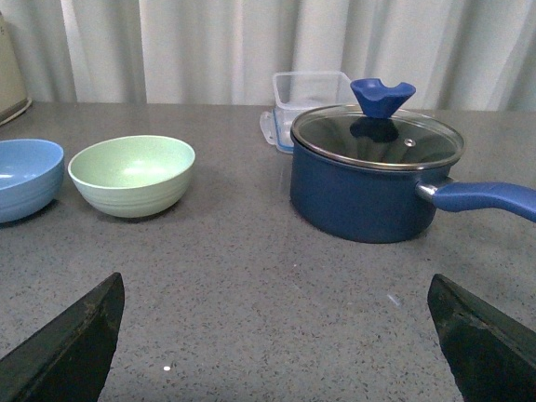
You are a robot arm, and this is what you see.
Prompt: Give the pixel coordinates of a lidded pot.
Response: x=368, y=181

